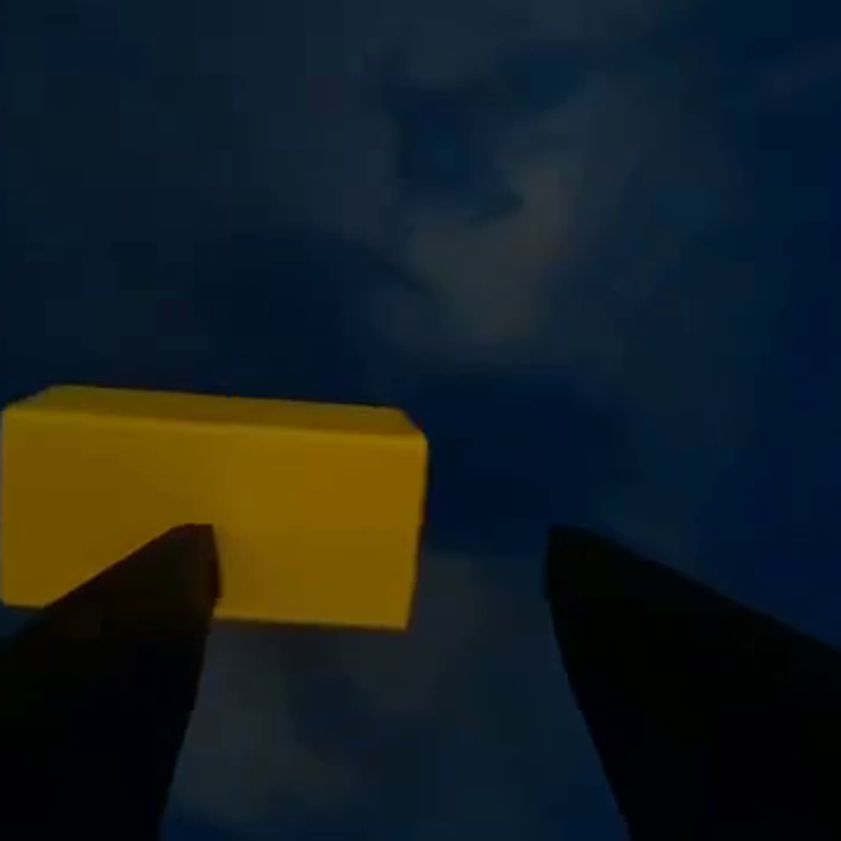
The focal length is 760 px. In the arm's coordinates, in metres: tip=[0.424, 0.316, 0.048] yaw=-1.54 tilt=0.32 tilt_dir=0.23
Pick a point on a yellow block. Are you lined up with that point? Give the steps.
Yellow block: at (213, 505)
Where the gripper would land: (381, 556)
Gap right in the picture ~ -0.024 m
Gap up in the picture ~ 0.008 m
Picture right, in the arm's axes = (cos(yaw), sin(yaw)) = (cos(-1.54), sin(-1.54)) = (0.031, -1.000)
Picture up, in the arm's axes = (-sin(yaw), cos(yaw)) = (1.000, 0.031)
Move = gap right * picture right + gap up * picture up = -0.024 * (0.031, -1.000) + 0.008 * (1.000, 0.031) = (0.007, 0.024) m
Goal = tip + move = (0.424, 0.316) + (0.007, 0.024) = (0.431, 0.340) m
Distance to move = sqrt(0.007**2 + 0.024**2) = 0.025 m
Lined up (within 0.02 m)? 0.025 >= 0.02, so no
